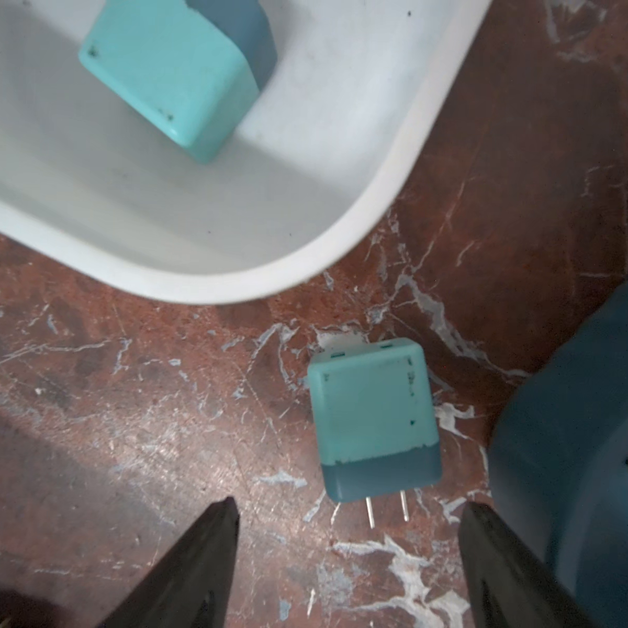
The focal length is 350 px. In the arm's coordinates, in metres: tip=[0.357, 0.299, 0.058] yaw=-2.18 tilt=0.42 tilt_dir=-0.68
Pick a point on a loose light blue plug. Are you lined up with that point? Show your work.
Loose light blue plug: pixel (375, 424)
Where the gripper would land: (346, 476)
Offset right in the image ≈ 0.009 m
Offset up in the image ≈ 0.016 m
Image right, in the arm's axes = (cos(yaw), sin(yaw)) = (cos(-2.18), sin(-2.18)) = (-0.572, -0.820)
Image up, in the arm's axes = (-sin(yaw), cos(yaw)) = (0.820, -0.572)
Move = offset right · image right + offset up · image up = 0.009 · (-0.572, -0.820) + 0.016 · (0.820, -0.572) = (0.008, -0.017) m
New position = tip + move = (0.357, 0.299) + (0.008, -0.017) = (0.365, 0.282) m
Distance to move = √(0.008² + (-0.017)²) = 0.019 m
Lined up (within 0.02 m)? 0.019 < 0.02, so yes
